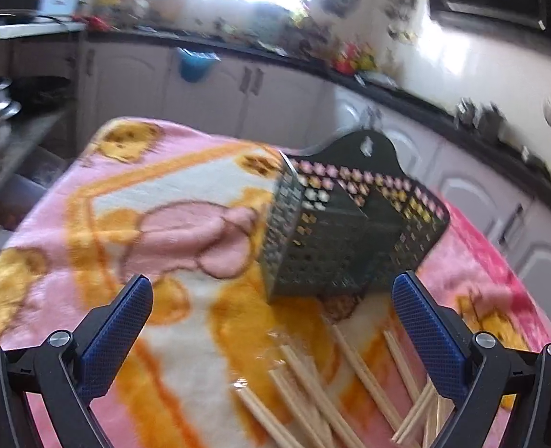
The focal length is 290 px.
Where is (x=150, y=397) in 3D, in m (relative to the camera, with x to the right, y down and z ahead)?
(-0.085, 0.123, 0.167)

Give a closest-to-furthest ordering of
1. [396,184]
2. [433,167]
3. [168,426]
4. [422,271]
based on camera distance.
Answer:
[168,426] < [396,184] < [422,271] < [433,167]

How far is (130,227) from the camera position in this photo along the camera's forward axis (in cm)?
30.0

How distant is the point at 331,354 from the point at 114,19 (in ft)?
5.932

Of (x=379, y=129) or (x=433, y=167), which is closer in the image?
(x=433, y=167)

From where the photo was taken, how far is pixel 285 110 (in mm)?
1474

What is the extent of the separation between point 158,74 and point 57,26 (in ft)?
1.930

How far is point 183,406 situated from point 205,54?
4.220ft

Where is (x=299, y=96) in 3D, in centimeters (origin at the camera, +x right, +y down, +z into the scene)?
(13.2, -66.9, 144.8)

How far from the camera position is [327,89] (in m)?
1.448

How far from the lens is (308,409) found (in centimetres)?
19.1

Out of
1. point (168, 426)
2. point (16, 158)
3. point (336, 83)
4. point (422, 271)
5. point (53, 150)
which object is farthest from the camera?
point (336, 83)

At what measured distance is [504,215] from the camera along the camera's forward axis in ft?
2.165

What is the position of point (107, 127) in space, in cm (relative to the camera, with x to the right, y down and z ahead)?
(-32.5, -18.0, 48.2)

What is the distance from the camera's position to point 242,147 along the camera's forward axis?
584mm

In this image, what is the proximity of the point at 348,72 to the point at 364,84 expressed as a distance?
53.7 centimetres

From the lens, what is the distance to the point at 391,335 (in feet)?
0.880

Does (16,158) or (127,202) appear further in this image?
(16,158)

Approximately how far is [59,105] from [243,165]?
3.121ft

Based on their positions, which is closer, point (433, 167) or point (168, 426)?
point (168, 426)

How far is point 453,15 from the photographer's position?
42.35 inches

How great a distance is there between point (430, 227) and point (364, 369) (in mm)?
153

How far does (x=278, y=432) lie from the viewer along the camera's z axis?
16.7 cm
